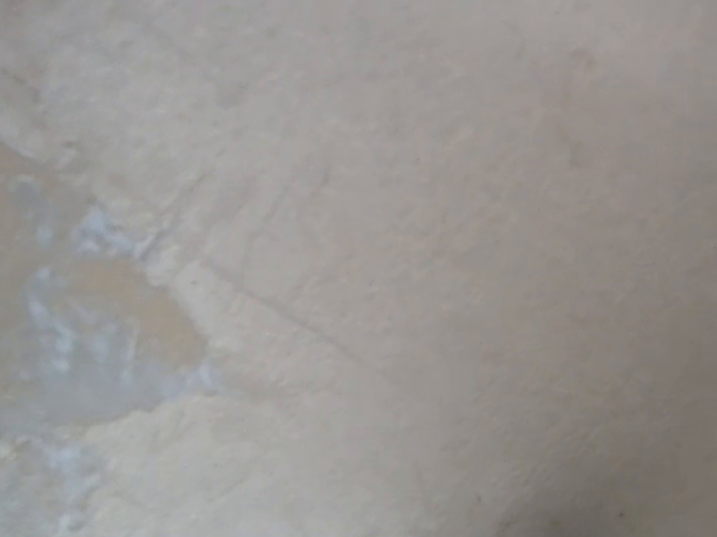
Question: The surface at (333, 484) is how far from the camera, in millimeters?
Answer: Estimated at 106 millimeters.

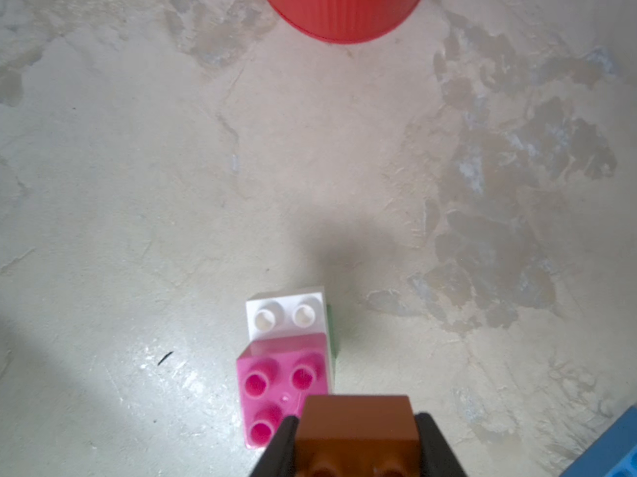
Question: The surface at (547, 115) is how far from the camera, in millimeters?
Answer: Estimated at 191 millimeters.

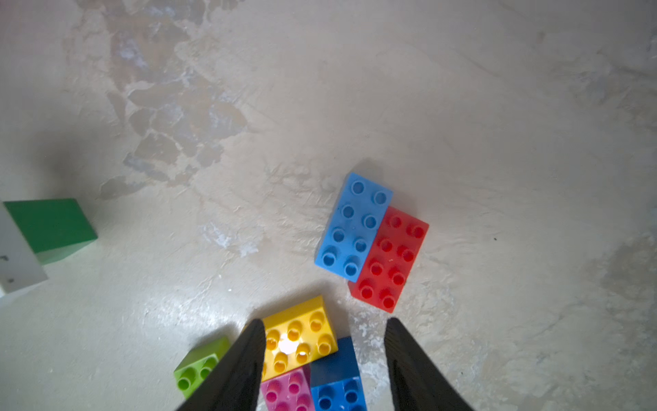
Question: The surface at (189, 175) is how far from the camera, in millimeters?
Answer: Estimated at 170 millimeters.

